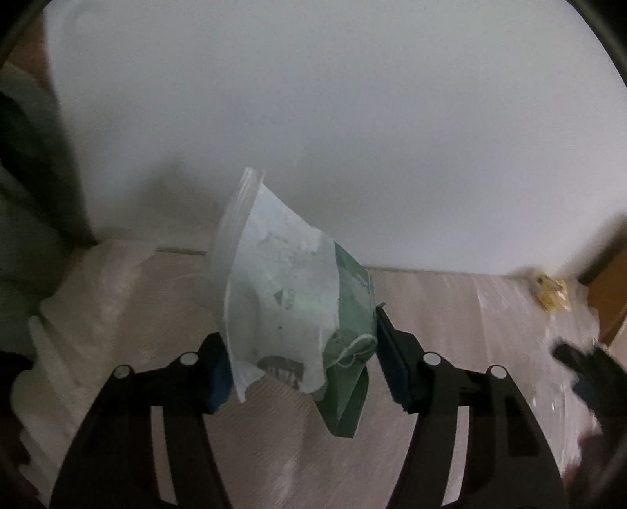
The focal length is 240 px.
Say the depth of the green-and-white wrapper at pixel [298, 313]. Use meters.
0.075
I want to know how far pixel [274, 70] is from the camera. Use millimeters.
86
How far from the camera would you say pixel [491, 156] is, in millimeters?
107
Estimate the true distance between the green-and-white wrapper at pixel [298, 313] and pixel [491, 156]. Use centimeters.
14.4
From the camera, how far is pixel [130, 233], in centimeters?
16.6
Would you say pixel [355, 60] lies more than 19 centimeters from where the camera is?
no
